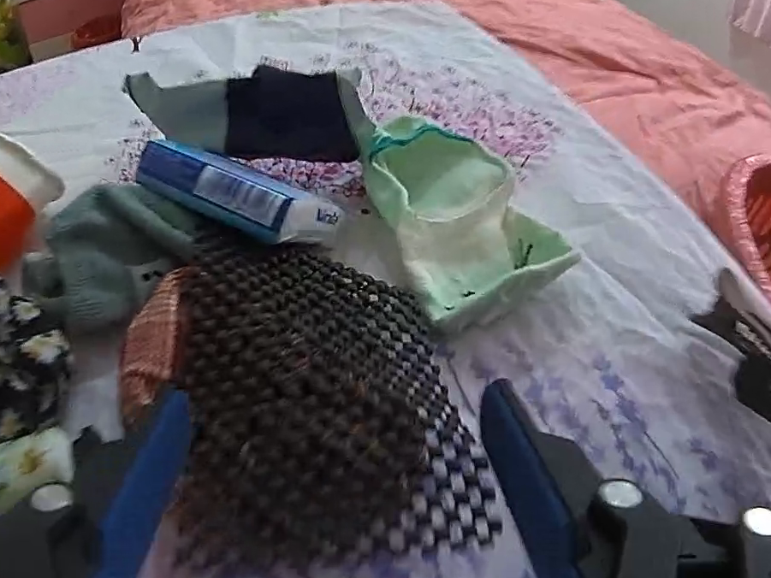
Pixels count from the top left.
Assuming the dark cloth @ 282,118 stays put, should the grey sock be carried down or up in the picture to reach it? up
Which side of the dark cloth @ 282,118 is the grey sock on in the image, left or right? left
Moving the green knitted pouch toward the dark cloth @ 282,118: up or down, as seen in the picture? up
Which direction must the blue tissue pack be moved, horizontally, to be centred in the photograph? right
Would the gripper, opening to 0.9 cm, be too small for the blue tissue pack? Yes
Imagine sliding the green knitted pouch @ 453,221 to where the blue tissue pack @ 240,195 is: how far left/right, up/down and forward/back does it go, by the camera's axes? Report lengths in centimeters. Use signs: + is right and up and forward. [-7.6, 0.6, -2.8]
